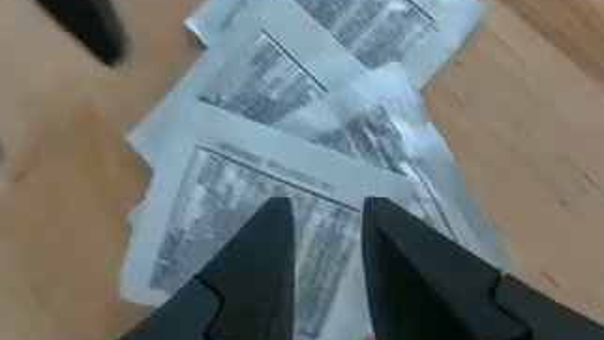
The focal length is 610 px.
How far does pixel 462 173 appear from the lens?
131 mm

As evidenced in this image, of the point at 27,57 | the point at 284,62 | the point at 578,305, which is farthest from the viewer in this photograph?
the point at 27,57

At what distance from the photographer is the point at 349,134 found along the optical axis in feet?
0.45

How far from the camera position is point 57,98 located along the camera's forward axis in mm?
165

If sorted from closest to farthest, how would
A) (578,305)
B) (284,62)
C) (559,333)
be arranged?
(559,333), (578,305), (284,62)

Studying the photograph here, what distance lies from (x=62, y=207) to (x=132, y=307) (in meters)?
0.03

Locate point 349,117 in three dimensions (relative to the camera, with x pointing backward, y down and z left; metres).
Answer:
(-0.138, -0.012, -0.011)

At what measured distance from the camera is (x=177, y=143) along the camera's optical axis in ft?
0.49

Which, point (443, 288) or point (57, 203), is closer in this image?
point (443, 288)

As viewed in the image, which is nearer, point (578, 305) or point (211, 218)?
point (578, 305)

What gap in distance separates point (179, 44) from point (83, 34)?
0.189ft

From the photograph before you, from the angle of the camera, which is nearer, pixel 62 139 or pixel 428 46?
pixel 428 46

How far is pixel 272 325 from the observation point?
2.69 inches

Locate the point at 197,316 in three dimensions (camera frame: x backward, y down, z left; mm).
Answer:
(-66, 15, 11)

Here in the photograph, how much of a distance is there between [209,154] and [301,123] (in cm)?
2.4

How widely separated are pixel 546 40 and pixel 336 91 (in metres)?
0.05

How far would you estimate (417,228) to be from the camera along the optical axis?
0.09 meters

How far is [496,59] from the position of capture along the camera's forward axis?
0.13m

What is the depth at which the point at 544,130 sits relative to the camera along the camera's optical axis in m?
0.13

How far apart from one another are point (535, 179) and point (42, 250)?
0.12 metres

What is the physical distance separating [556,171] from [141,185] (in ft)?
0.32

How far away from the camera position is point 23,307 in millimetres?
162

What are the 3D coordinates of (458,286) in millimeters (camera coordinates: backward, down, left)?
(-75, 14, -19)
